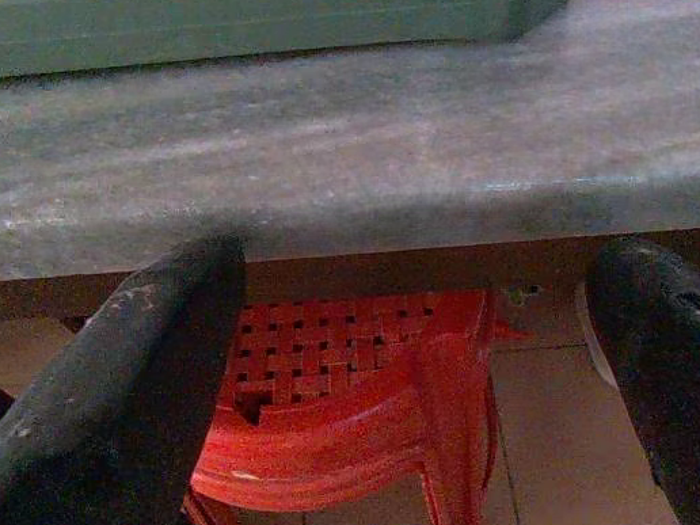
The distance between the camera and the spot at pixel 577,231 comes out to 0.09 m.
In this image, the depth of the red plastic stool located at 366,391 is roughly 0.33 m.
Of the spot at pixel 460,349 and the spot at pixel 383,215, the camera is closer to the spot at pixel 383,215.
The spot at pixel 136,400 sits 0.06 m from the camera.
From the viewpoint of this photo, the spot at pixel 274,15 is 0.11 m away.
